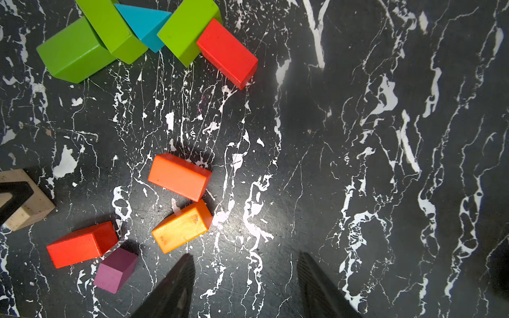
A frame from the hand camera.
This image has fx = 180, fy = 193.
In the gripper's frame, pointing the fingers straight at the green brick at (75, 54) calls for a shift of 6.9 in left and 3.8 in up.
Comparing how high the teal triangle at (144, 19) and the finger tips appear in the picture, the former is higher.
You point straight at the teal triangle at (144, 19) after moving 4.0 in left and 4.9 in up.
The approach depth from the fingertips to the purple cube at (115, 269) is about 2.7 in.
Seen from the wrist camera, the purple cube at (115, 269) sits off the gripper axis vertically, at 4.4 in down.
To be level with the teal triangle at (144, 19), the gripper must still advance 5.8 in.
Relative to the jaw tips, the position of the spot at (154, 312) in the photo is lower.
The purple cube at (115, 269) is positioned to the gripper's left.
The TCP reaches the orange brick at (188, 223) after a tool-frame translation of 2.7 in left, 2.3 in down and 3.4 in forward.
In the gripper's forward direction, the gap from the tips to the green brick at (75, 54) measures 5.5 in.
